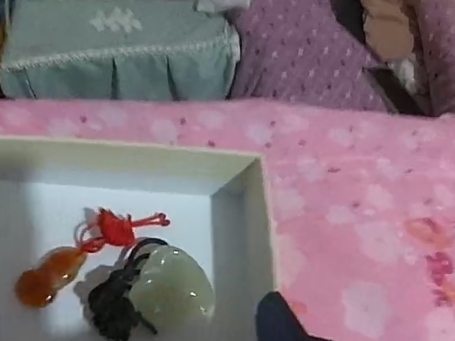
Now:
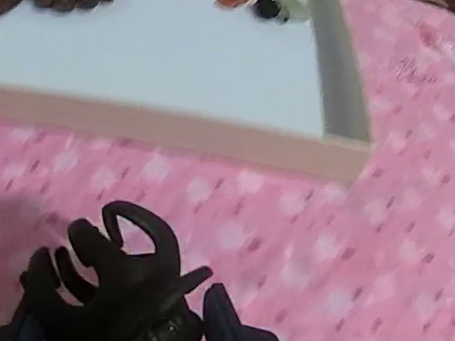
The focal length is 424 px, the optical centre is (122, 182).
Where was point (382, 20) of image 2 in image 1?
[362, 253]
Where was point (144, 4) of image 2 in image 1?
out of view
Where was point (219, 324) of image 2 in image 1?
on the gripper
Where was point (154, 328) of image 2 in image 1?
out of view
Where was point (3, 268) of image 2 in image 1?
out of view
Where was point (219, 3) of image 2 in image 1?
[21, 288]
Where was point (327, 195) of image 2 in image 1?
out of view
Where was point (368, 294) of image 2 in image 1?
out of view
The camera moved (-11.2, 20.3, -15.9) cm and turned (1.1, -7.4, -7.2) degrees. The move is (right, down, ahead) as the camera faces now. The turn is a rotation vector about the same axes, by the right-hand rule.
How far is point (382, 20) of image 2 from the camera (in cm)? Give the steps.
In image 1: (362, 253)
Lens distortion: too large to triangulate
Depth ≈ 31.8 cm
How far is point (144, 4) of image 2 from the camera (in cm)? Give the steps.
In image 1: out of view, so can't triangulate
Depth ≈ 34.2 cm
